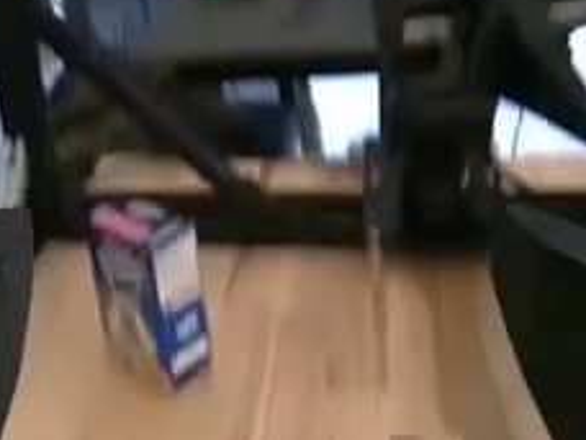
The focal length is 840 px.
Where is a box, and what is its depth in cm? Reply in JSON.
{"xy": [145, 253], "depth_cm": 55.2}
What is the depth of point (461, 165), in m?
0.702
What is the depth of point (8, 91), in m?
0.753
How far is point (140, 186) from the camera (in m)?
0.865
